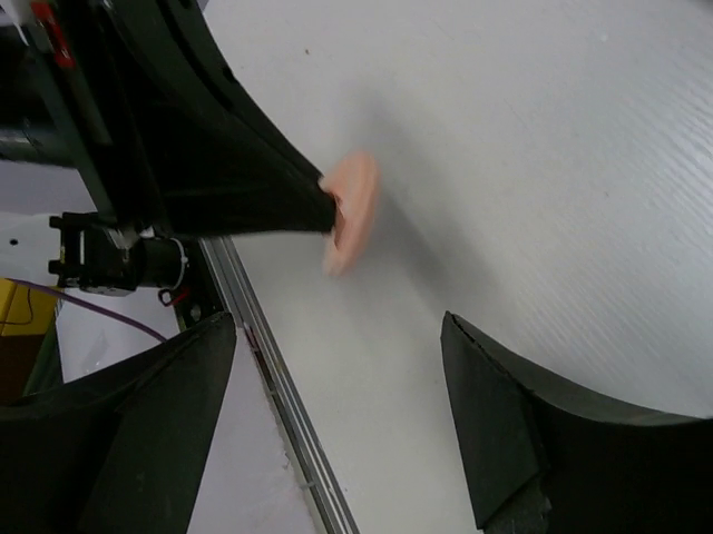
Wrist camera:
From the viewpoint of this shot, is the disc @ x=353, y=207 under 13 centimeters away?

No.

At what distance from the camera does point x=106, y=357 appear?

75.4 centimeters.

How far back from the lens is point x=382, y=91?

35.7 centimeters.

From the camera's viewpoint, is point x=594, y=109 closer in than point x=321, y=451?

Yes.

